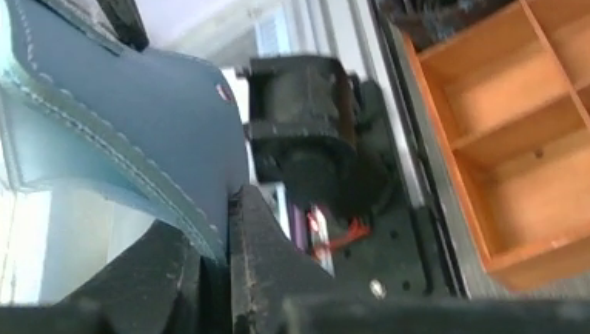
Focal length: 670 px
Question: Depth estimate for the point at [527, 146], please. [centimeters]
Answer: 46.3 cm, roughly.

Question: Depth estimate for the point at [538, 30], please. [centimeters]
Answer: 45.1 cm, roughly.

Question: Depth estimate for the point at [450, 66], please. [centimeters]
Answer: 51.1 cm, roughly.

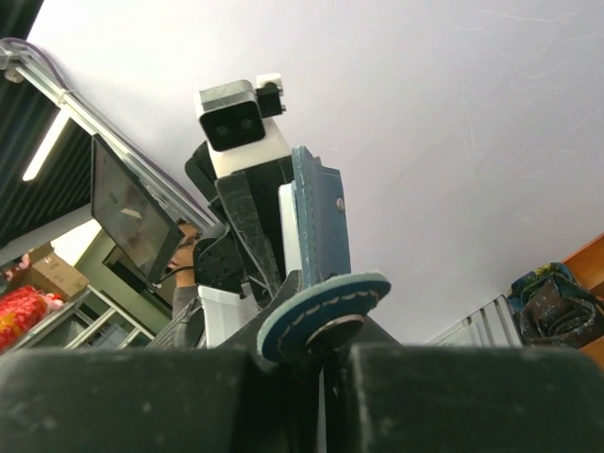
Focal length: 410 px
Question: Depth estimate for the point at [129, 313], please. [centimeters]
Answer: 424.9 cm, roughly.

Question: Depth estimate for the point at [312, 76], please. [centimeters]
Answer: 64.5 cm, roughly.

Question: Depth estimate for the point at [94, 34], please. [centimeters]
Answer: 69.5 cm, roughly.

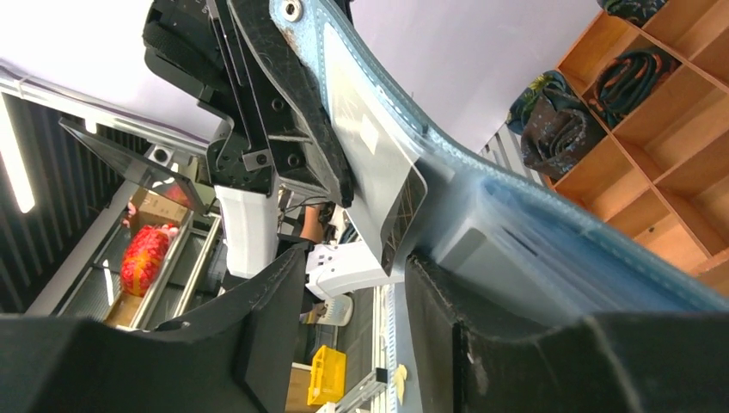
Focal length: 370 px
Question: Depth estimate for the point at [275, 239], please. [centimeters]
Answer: 44.1 cm, roughly.

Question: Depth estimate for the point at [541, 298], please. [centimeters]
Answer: 8.8 cm, roughly.

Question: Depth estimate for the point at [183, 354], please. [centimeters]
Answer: 4.7 cm, roughly.

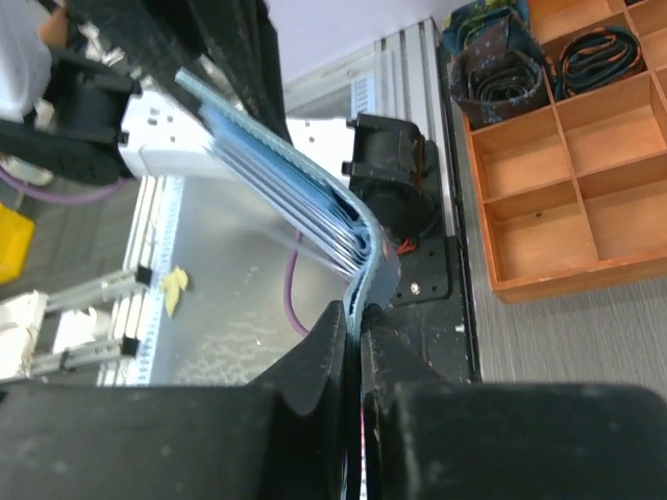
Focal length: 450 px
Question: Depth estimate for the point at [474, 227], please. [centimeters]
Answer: 47.2 cm, roughly.

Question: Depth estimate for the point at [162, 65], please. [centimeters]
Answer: 15.8 cm, roughly.

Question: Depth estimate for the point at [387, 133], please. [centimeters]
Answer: 40.5 cm, roughly.

